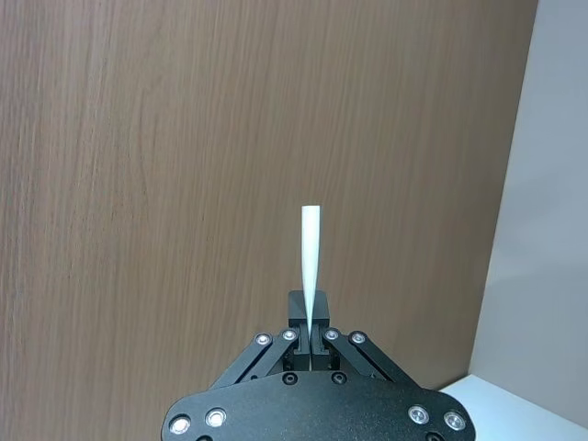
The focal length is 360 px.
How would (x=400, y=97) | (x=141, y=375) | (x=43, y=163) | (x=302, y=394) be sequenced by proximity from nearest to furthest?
1. (x=302, y=394)
2. (x=43, y=163)
3. (x=141, y=375)
4. (x=400, y=97)

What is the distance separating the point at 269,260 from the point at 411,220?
24.2 centimetres

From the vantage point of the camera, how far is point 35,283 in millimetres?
227

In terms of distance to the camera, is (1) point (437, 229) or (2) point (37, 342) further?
(1) point (437, 229)

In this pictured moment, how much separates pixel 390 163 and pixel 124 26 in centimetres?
32.2

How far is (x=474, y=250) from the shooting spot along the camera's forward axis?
64.5 centimetres

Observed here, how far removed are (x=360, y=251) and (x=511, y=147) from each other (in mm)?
406

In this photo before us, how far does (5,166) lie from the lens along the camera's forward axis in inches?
8.36

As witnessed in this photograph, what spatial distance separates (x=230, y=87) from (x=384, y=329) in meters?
0.376

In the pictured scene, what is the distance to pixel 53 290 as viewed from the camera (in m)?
0.234

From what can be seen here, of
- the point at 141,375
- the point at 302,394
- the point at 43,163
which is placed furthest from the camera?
the point at 141,375

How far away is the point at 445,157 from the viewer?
0.534m

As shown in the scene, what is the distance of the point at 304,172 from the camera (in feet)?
1.214

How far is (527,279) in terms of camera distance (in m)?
0.645

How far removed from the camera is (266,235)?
348mm

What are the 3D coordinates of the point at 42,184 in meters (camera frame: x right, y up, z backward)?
(-0.159, 0.019, -0.225)

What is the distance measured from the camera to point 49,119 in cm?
22.4

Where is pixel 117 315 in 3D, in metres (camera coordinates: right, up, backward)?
(-0.130, -0.073, -0.263)

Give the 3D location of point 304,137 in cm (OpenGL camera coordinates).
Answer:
(0.9, 7.8, -36.4)

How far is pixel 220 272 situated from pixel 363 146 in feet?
0.722

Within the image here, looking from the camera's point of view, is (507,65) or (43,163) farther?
(507,65)

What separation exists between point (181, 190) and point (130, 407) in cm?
17.3
